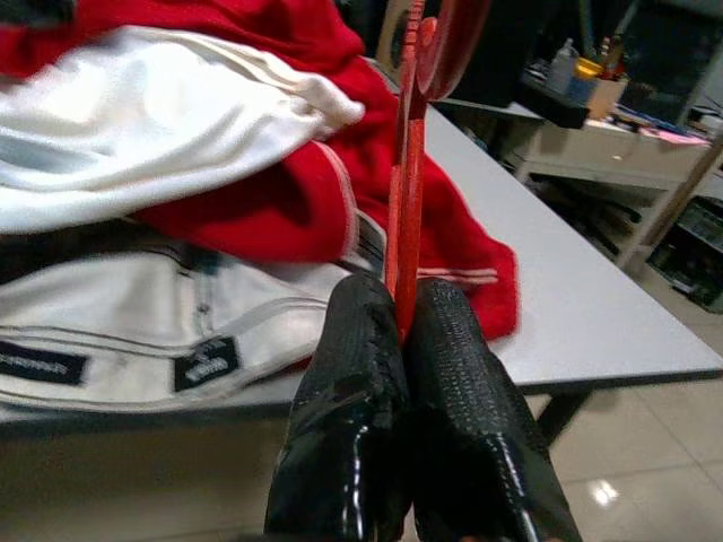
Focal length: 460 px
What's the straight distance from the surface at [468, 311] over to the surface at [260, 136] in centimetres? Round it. 17
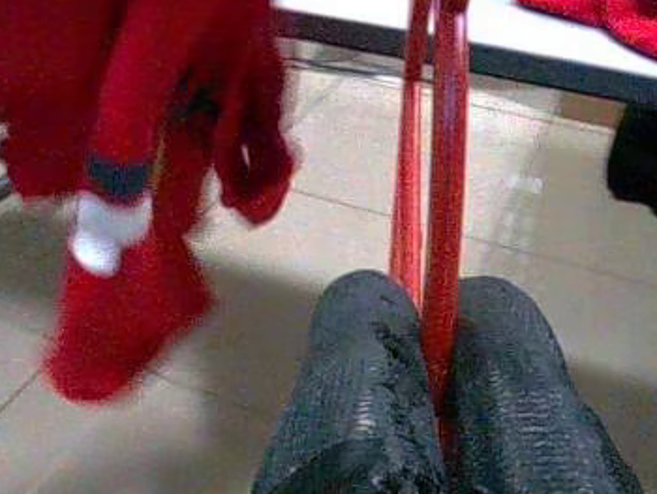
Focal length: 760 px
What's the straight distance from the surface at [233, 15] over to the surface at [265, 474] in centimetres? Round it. 26
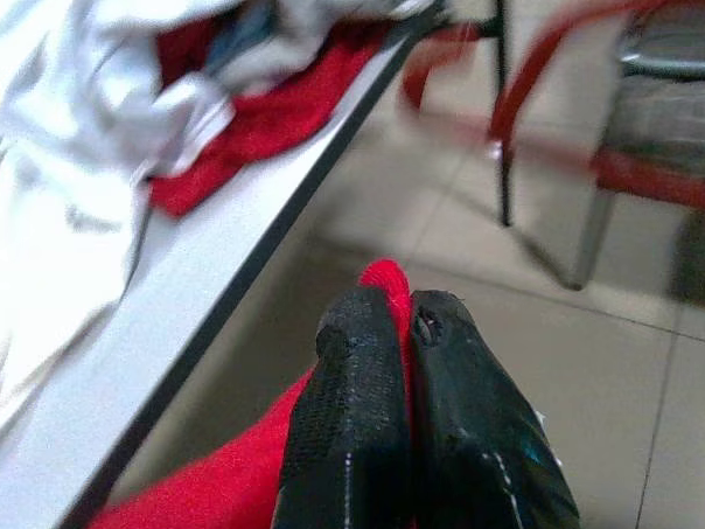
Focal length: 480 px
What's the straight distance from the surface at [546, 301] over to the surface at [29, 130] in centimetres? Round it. 95
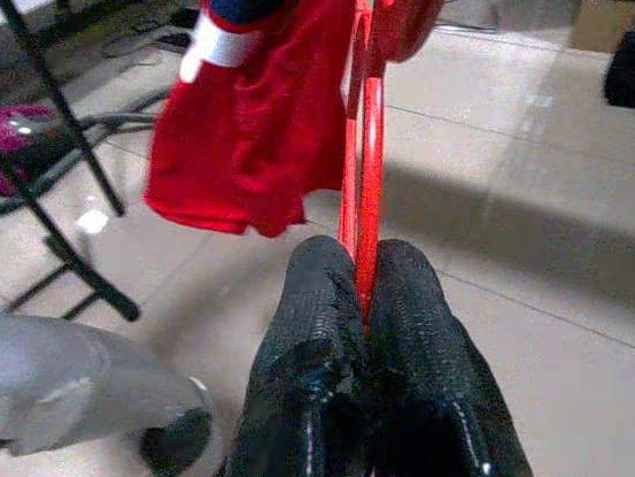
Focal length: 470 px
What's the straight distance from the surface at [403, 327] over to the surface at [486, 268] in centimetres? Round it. 102
